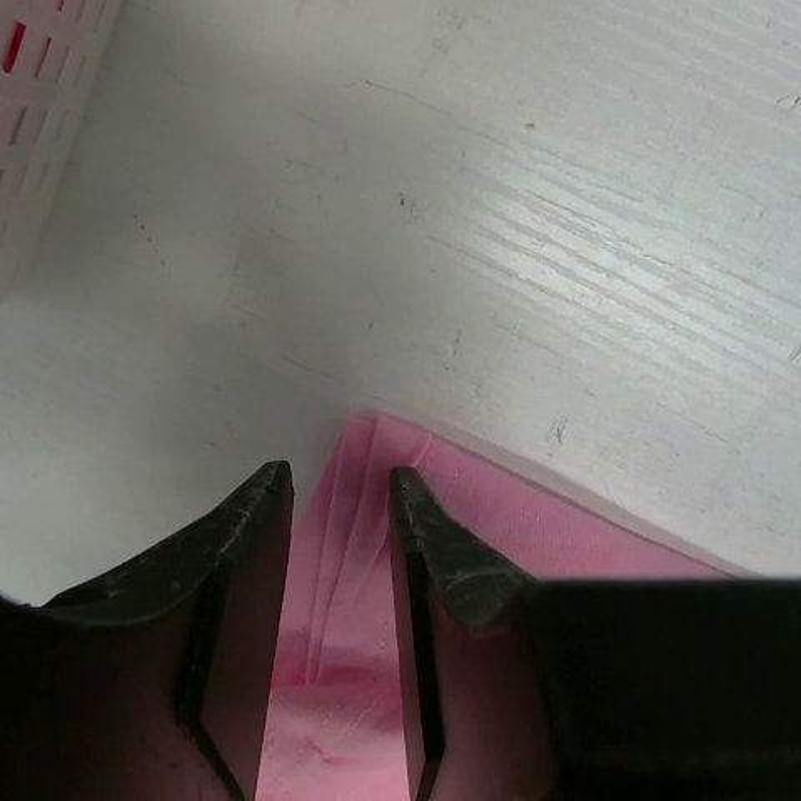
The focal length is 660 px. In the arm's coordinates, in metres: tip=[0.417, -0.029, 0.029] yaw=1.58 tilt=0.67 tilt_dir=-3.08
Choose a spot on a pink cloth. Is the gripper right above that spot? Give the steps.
Pink cloth: pixel (334, 725)
Going straight down, the gripper lands at: (342, 462)
Offset right in the picture ≈ -0.003 m
Offset up in the picture ≈ -0.073 m
Picture right, in the arm's axes = (cos(yaw), sin(yaw)) = (cos(1.58), sin(1.58)) = (-0.009, 1.000)
Picture up, in the arm's axes = (-sin(yaw), cos(yaw)) = (-1.000, -0.009)
Move = offset right × picture right + offset up × picture up = -0.003 × (-0.009, 1.000) + (-0.073) × (-1.000, -0.009) = (0.073, -0.002) m
Target = tip + move = (0.417, -0.029) + (0.073, -0.002) = (0.490, -0.031) m
Length of the move = √(0.073² + (-0.002)²) = 0.073 m
Lined up (within 0.02 m)? 0.073 ≥ 0.02, so no
